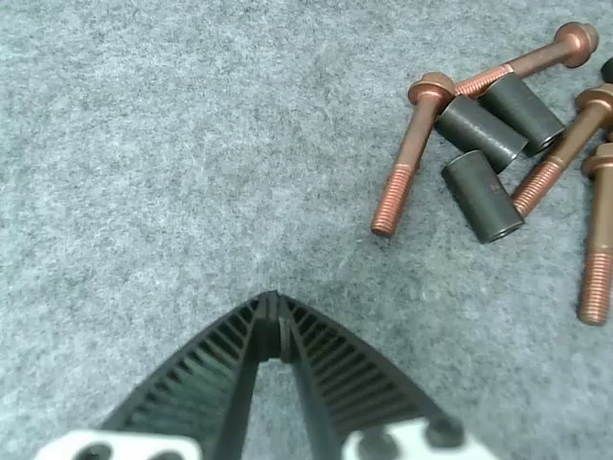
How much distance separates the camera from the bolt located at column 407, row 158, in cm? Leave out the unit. 17.6
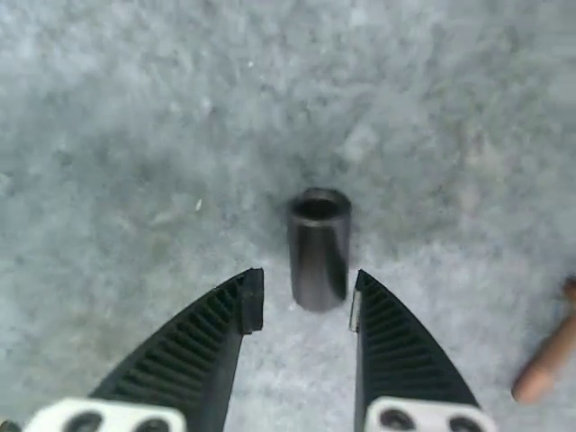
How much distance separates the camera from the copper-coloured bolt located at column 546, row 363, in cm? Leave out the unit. 15.4
